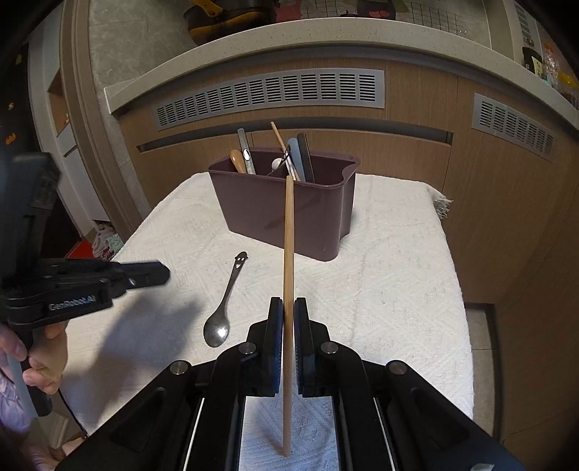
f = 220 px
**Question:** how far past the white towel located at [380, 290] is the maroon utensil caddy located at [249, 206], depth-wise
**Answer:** Approximately 4.7 centimeters.

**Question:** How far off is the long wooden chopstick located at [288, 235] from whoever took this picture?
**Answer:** Approximately 15.8 centimeters.

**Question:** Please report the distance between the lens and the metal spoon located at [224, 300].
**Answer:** Approximately 24.4 centimeters.

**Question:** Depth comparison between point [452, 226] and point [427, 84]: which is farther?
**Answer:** Point [452, 226].

